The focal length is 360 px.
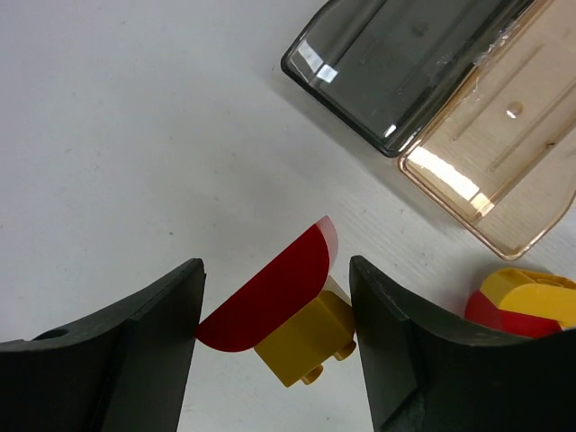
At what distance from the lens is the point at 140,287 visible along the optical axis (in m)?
0.296

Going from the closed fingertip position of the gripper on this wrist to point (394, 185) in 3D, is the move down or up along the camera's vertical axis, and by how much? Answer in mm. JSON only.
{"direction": "up", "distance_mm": 42}

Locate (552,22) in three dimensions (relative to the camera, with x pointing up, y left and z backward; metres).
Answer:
(0.120, -0.160, -0.216)

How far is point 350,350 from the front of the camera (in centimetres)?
12.7

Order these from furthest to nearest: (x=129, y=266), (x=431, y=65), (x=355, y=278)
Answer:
(x=129, y=266) > (x=431, y=65) > (x=355, y=278)

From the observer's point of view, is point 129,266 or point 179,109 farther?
point 129,266

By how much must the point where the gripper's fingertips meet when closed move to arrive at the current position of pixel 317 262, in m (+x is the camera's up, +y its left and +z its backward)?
(0.004, -0.014, 0.028)

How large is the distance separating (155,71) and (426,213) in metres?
0.224

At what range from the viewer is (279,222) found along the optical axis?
0.266 m

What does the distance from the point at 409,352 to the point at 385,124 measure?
0.194 meters

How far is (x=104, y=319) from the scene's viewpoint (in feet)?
0.281

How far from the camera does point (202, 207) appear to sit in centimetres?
27.5

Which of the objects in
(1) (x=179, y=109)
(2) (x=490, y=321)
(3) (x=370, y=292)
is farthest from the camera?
(1) (x=179, y=109)

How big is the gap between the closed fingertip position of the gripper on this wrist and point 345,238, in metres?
0.119

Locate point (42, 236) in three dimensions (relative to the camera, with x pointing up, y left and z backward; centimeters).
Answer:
(-1.5, 21.5, -30.6)

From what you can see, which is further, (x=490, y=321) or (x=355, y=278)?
(x=490, y=321)

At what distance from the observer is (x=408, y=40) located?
0.759ft

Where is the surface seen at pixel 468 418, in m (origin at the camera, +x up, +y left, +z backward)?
(-0.033, -0.030, -0.058)

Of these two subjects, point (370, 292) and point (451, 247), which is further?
point (451, 247)

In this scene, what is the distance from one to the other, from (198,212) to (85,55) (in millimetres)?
151

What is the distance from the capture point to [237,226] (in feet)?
0.894

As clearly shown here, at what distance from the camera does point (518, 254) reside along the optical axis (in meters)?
0.239

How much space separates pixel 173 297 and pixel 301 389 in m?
0.213

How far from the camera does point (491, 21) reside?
221 millimetres

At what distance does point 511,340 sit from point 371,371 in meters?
0.059

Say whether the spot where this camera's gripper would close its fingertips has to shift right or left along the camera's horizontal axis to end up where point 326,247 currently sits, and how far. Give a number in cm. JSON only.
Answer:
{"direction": "right", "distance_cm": 1.7}

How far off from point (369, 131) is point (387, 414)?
0.189m
